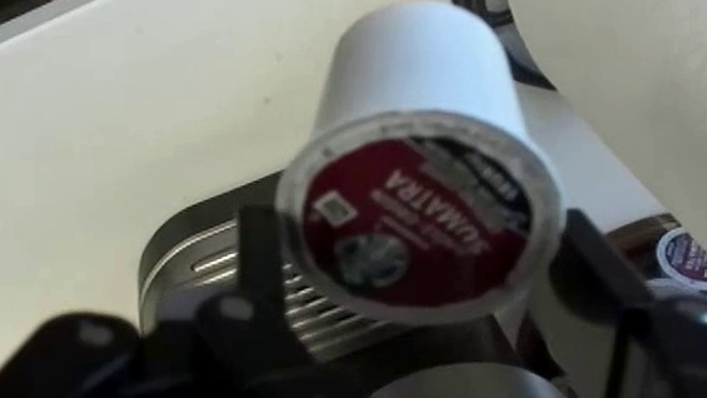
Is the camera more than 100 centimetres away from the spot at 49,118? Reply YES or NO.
NO
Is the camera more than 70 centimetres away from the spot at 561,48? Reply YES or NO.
NO
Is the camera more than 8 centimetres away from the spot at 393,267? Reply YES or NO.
YES
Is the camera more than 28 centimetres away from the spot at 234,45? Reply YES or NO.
YES
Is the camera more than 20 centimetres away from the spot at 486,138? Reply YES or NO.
NO
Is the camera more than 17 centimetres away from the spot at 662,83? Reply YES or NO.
YES
